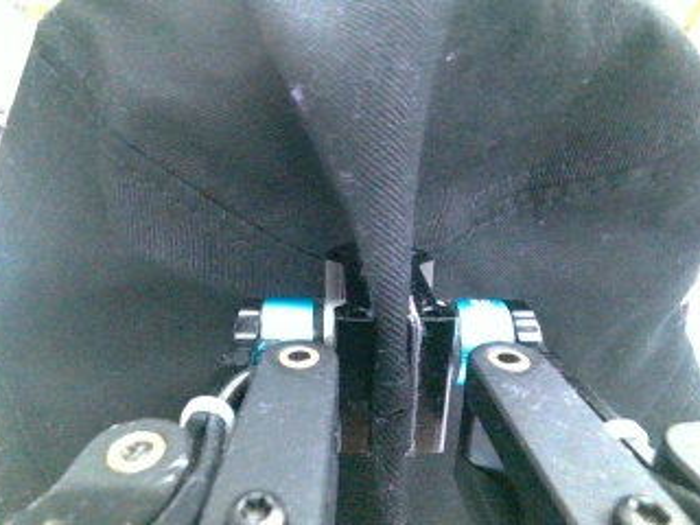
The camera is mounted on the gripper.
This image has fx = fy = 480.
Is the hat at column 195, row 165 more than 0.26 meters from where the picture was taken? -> No.
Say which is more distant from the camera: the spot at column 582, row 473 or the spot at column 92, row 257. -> The spot at column 92, row 257.
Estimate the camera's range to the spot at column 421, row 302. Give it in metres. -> 0.091 meters.
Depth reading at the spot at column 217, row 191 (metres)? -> 0.109 meters.
